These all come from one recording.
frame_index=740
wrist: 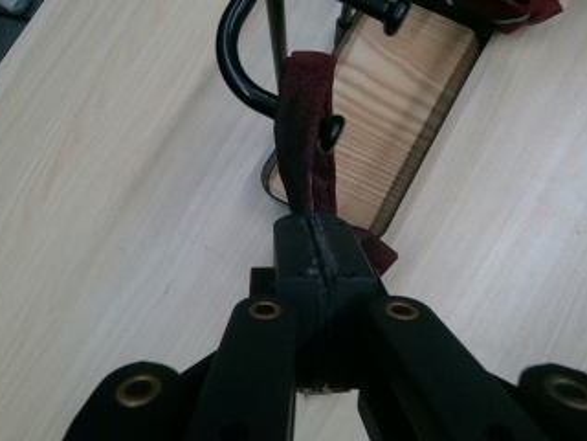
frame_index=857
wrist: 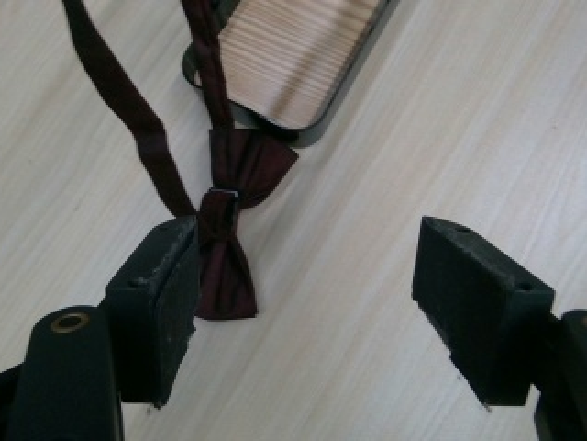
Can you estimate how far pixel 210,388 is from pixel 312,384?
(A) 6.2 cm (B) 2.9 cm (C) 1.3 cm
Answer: (A) 6.2 cm
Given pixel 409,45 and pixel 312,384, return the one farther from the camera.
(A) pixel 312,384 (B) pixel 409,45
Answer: (B) pixel 409,45
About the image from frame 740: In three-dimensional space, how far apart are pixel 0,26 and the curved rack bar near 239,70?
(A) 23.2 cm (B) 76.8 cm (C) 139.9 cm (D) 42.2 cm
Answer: (C) 139.9 cm
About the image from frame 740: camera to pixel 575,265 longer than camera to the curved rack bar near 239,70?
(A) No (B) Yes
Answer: (B) Yes
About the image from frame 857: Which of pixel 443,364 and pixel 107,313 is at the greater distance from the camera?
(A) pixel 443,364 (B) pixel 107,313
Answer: (A) pixel 443,364
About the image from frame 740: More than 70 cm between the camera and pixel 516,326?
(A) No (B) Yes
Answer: (A) No
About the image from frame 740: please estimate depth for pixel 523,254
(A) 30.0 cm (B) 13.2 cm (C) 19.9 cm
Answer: (A) 30.0 cm
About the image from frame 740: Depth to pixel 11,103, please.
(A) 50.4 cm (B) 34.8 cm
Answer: (B) 34.8 cm
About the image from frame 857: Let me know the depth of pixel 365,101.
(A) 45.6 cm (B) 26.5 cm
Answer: (B) 26.5 cm
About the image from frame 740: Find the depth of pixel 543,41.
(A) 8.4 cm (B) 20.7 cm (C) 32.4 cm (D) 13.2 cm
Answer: (C) 32.4 cm
